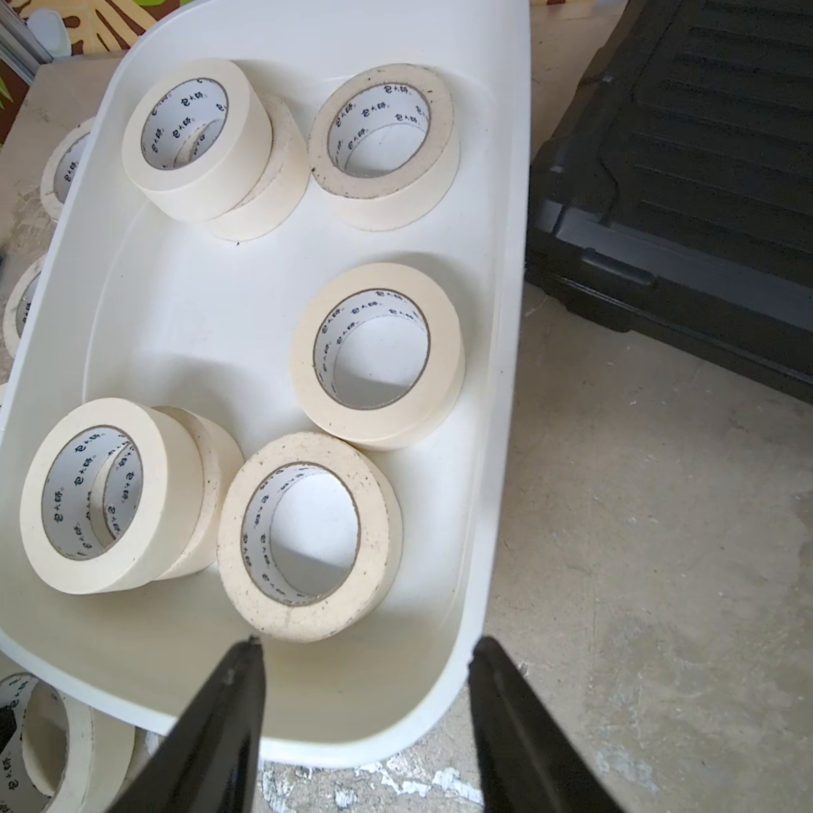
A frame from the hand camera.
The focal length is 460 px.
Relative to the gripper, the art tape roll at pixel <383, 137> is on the right.
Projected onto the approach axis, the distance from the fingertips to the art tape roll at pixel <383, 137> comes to 37.7 centimeters.
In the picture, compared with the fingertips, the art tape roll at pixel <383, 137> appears higher.
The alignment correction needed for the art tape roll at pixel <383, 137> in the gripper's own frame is 1.6 centimeters right and 10.5 centimeters up.
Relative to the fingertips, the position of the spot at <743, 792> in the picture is lower.
